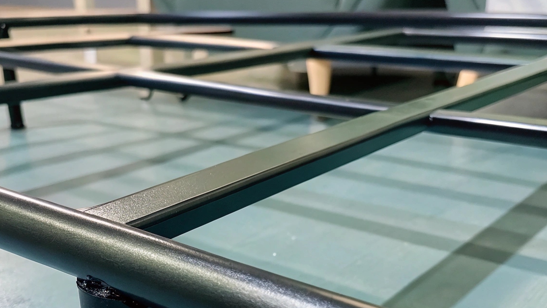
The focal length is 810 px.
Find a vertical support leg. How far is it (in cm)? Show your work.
Position in the image: (11, 77)
Opposite edges: (1, 23), (18, 129)
Apparent size = √((18 − 1)² + (129 − 23)²) = 107 px
Physical size ≈ 28.0 cm
Depth = focal length × physical size ÷ apparent size = 810 × 28.0 ÷ 107 = 212.0 cm
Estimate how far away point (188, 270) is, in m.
0.79
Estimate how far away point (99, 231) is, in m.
0.82
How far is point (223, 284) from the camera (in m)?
0.78
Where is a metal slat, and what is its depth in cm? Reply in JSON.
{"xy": [319, 150], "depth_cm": 99.5}
